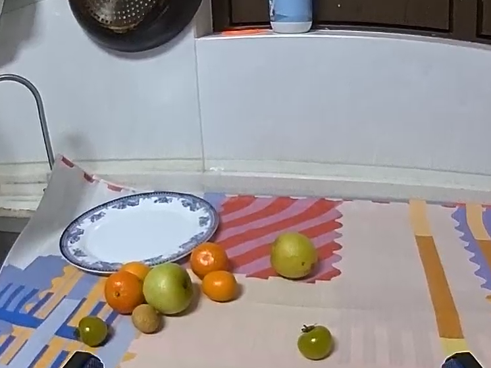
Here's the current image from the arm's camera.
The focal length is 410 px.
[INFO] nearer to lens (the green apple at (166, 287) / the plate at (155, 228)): the green apple
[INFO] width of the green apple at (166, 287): 5 cm
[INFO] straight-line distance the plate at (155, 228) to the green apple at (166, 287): 19 cm
